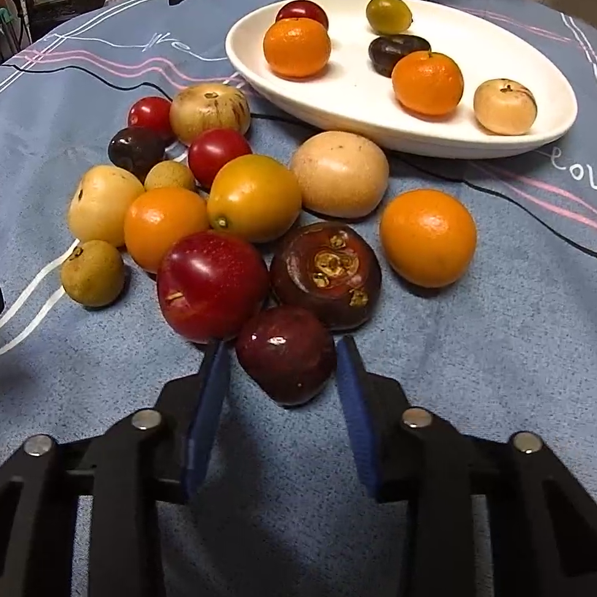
What does the dark purple fruit at (286, 350) measure across?
1. 13.3 cm
2. 6.4 cm
3. 3.1 cm
4. 1.5 cm
3
Tell which is farther away: the orange at (426, 229) or the blue-grey woven cloth.
1. the orange
2. the blue-grey woven cloth
1
Now determine: the dark purple fruit at (286, 350) or the white plate, which is farther from the camera?
1. the dark purple fruit
2. the white plate
2
